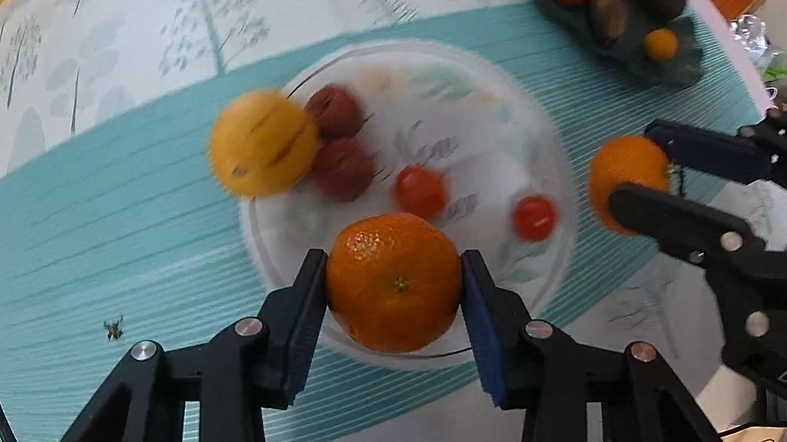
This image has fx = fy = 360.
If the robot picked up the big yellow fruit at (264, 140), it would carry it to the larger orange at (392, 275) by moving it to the right in the frame.
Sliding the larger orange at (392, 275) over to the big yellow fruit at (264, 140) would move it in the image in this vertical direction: up.
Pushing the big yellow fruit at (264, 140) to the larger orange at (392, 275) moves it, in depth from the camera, closer
